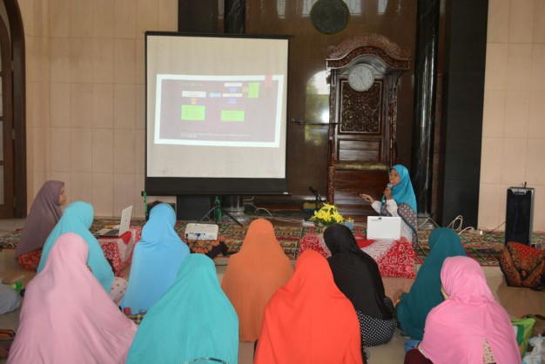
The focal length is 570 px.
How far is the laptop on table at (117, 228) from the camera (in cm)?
471.9
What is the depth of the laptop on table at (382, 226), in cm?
444.5
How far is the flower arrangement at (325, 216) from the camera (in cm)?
478.9
